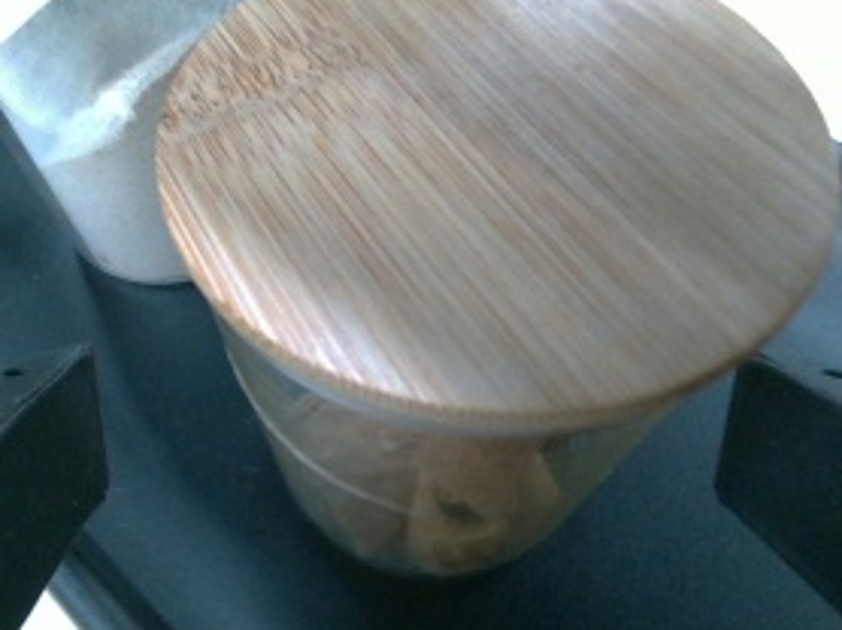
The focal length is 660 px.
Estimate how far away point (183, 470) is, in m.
0.139
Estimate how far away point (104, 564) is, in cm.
12.8
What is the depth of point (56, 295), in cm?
16.2
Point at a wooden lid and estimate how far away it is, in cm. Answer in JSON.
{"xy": [501, 174], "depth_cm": 6.5}
